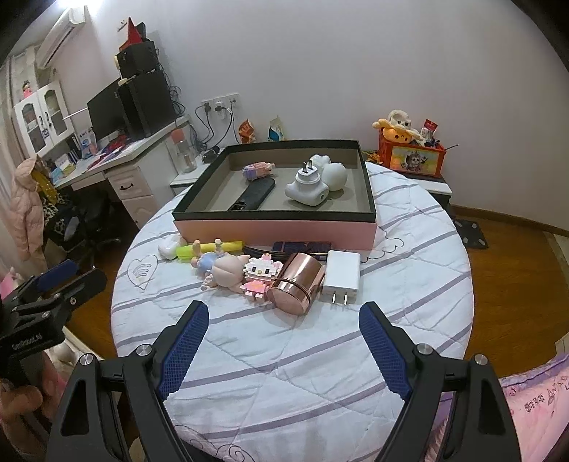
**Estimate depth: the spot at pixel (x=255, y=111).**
116.2cm

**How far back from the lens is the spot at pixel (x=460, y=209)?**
124.6cm

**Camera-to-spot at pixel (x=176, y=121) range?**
112.5cm

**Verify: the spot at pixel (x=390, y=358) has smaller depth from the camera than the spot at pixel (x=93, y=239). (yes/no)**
yes

